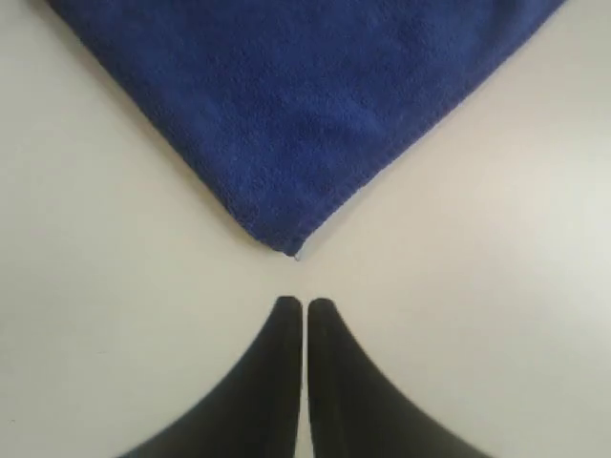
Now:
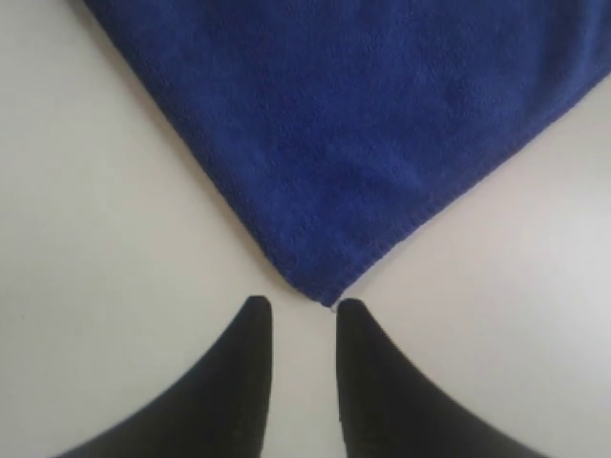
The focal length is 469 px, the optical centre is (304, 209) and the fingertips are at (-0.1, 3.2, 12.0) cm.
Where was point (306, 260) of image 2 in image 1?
[267, 211]
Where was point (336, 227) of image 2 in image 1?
[296, 177]
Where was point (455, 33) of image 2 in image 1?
out of view
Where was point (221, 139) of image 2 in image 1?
[170, 95]
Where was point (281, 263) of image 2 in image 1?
[242, 217]
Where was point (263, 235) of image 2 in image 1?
[222, 189]
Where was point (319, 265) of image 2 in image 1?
[280, 215]
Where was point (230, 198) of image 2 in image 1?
[185, 155]
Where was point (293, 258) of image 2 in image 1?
[254, 209]
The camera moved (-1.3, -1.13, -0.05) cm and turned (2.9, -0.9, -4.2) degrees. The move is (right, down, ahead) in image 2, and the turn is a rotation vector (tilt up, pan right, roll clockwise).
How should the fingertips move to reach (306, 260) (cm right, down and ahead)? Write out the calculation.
Same point in image 1: (267, 211)
Lens distortion: small
Without the rotation = (267, 211) rotated by (-2.9, 0.9, 4.2) degrees = (273, 232)
Disparity in x = 273 - 306 = -33 px
Pixels from centre = 273 - 304 = -31 px
Depth = (focal length × move right - pixels from centre × move ahead) / disparity = (469 × (-1.3) - (-31) × (-0.05)) / (-33) = (-609.7 - 1.55) / (-33) = -611.25 / (-33) = 18.5 cm
Right of the camera = (x - centre x) × depth / focal length = (306 - 304) × 18.5 / 469 = 0.1 cm
Down from the camera = (y - centre y) × depth / focal length = (260 - 209) × 18.5 / 469 = 2.0 cm
Offset = (right, down, depth) - fingertips = (0.1, 2.0, 18.5) - (-0.1, 3.2, 12.0) = (0.2, -1.2, 6.5) cm
Is that point where the fingertips would close? no
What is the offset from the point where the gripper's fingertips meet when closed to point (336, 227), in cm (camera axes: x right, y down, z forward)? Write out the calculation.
Same point in image 1: (296, 177)
Lens distortion: small
Without the rotation = (296, 177) rotated by (-2.9, 0.9, 4.2) degrees = (305, 201)
Disparity in x = 305 - 336 = -31 px
Pixels from centre = 305 - 304 = 1 px
Depth = (focal length × move right - pixels from centre × move ahead) / disparity = (469 × (-1.3) - 1 × (-0.05)) / (-31) = (-609.7 - (-0.05)) / (-31) = -609.65 / (-31) = 19.7 cm
Right of the camera = (x - centre x) × depth / focal length = (336 - 304) × 19.7 / 469 = 1.3 cm
Down from the camera = (y - centre y) × depth / focal length = (227 - 209) × 19.7 / 469 = 0.8 cm
Offset = (right, down, depth) - fingertips = (1.3, 0.8, 19.7) - (-0.1, 3.2, 12.0) = (1.4, -2.4, 7.7) cm
Is that point where the fingertips would close? no
